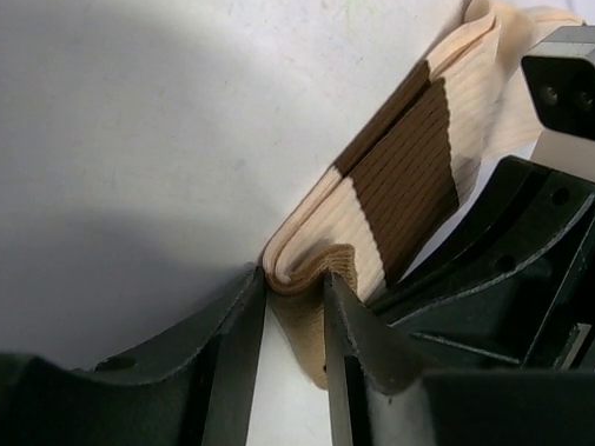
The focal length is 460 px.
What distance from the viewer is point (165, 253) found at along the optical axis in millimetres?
124

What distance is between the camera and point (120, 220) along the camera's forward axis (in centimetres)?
11.2

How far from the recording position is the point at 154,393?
0.06m

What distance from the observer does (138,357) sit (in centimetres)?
7.9

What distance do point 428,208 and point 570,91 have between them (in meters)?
0.08

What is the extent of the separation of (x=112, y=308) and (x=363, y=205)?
0.10 m

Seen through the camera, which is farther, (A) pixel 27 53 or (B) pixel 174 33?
(B) pixel 174 33

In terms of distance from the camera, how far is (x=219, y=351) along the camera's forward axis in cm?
9.1

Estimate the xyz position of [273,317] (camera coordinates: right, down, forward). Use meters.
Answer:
(-0.008, 0.034, 0.168)

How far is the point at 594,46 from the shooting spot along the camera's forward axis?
17.4cm

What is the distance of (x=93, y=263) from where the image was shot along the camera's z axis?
11.0cm

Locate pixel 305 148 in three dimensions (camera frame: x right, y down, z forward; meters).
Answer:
(0.003, -0.025, 0.155)

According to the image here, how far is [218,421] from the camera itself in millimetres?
93

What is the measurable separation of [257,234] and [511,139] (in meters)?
0.21

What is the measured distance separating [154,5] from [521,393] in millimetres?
105

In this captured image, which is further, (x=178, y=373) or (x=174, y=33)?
(x=174, y=33)

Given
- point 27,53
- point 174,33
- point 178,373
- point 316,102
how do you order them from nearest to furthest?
point 178,373, point 27,53, point 174,33, point 316,102
